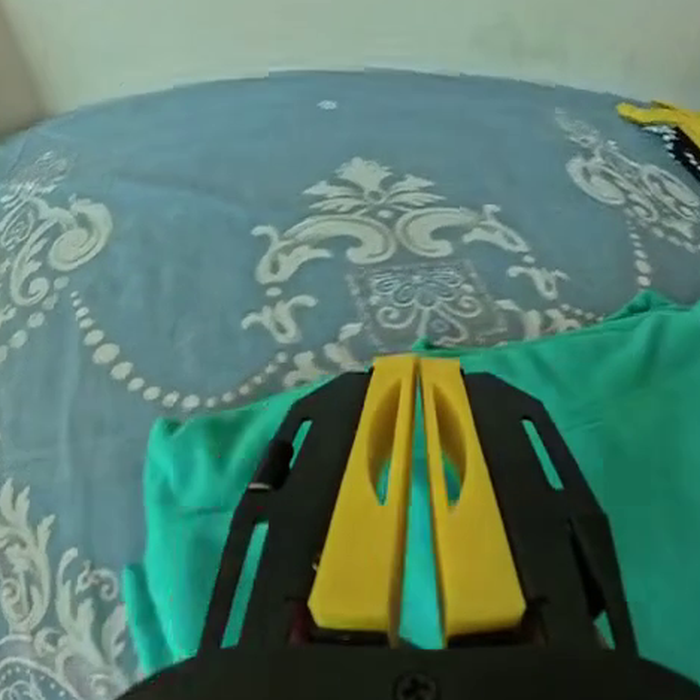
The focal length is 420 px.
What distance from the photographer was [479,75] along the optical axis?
62.8cm

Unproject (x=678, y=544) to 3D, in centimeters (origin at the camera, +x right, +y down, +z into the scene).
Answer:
(20.1, 12.1, 18.8)

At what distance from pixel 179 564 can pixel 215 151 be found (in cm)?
41.5

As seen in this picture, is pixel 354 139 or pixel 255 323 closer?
pixel 255 323

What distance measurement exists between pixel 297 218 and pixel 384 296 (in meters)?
0.116

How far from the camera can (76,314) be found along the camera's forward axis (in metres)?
0.309

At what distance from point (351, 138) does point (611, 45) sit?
621mm

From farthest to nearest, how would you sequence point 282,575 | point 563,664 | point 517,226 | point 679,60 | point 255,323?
1. point 679,60
2. point 517,226
3. point 255,323
4. point 282,575
5. point 563,664

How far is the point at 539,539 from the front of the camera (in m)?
0.066

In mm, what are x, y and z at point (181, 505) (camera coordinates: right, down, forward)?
(-89, 77, 199)

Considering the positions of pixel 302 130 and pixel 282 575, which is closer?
pixel 282 575

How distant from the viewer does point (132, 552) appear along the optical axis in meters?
0.213

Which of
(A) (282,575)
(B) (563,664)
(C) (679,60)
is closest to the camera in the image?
(B) (563,664)

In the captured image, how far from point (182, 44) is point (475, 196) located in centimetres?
48.4

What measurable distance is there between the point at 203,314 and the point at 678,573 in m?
0.371

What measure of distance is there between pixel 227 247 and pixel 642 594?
0.395 metres

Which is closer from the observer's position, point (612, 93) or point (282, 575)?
point (282, 575)

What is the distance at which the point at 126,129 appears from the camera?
0.473 metres

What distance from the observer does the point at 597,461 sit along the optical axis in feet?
0.749

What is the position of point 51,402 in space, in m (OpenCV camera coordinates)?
(-0.221, 0.034, 0.266)

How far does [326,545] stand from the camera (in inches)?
2.78

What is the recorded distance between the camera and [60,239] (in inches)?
14.16

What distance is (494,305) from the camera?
0.324 metres
